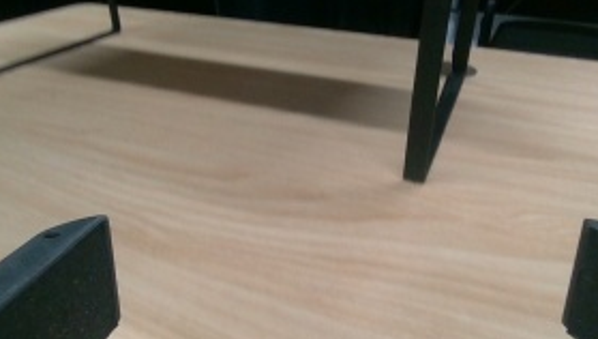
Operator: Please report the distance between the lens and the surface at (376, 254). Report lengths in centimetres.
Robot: About 25.9 centimetres.
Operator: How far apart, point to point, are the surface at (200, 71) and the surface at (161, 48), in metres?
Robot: About 0.118 metres.
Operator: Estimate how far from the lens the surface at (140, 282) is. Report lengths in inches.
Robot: About 9.4 inches.
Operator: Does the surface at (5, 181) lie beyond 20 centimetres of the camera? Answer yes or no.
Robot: Yes.
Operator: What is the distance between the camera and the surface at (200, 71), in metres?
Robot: About 0.529 metres.
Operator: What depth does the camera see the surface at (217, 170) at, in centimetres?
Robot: About 34.0 centimetres.
